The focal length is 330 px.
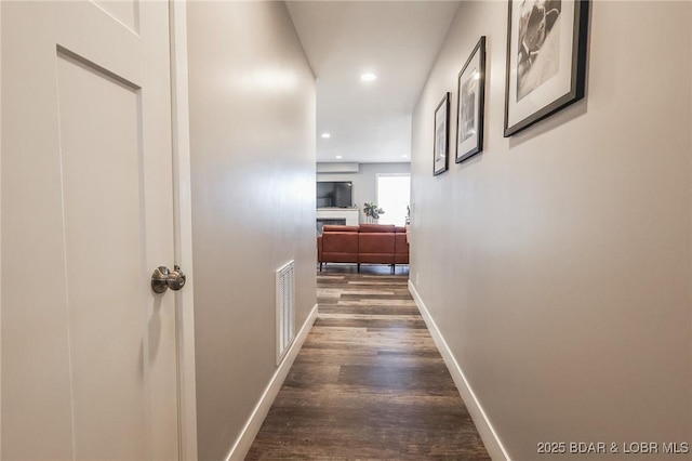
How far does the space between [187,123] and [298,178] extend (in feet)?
5.14

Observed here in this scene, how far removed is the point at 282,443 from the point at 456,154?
189 centimetres

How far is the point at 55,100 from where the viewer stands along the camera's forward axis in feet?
1.85

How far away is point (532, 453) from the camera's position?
111 centimetres

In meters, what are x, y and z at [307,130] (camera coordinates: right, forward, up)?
(-0.33, 2.82, 0.86)

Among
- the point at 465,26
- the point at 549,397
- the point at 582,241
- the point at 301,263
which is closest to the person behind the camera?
the point at 582,241

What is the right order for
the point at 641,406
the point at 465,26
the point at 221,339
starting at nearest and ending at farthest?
the point at 641,406 → the point at 221,339 → the point at 465,26

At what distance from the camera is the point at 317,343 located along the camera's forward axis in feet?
8.87

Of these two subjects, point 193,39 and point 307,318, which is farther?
point 307,318

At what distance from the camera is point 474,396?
5.63 ft

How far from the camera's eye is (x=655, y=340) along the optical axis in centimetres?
65

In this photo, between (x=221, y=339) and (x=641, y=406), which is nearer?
(x=641, y=406)

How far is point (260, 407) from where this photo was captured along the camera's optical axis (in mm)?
1670

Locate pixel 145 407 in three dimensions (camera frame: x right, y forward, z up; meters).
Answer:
(-0.50, 0.81, -0.44)

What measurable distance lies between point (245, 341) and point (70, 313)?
97 centimetres

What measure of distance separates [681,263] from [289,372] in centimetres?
211

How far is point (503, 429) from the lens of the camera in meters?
1.35

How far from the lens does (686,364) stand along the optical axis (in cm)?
59

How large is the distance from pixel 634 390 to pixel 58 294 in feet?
3.81

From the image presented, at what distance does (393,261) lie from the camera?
5.77 meters

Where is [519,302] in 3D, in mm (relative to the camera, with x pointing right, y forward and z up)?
(646, 1214, -268)

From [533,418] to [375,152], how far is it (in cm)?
723

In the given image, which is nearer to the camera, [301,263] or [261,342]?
[261,342]
